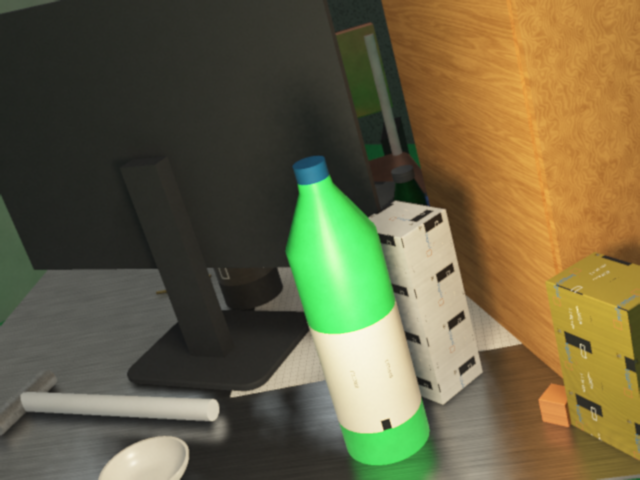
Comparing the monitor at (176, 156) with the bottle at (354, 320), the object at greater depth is the monitor.
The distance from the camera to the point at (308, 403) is one hundred three centimetres.
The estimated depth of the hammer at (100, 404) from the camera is one hundred eleven centimetres.
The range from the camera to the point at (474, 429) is ninety-one centimetres.
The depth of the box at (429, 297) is ninety-two centimetres.
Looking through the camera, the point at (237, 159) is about one hundred three centimetres away.
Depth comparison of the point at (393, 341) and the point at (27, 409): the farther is the point at (27, 409).
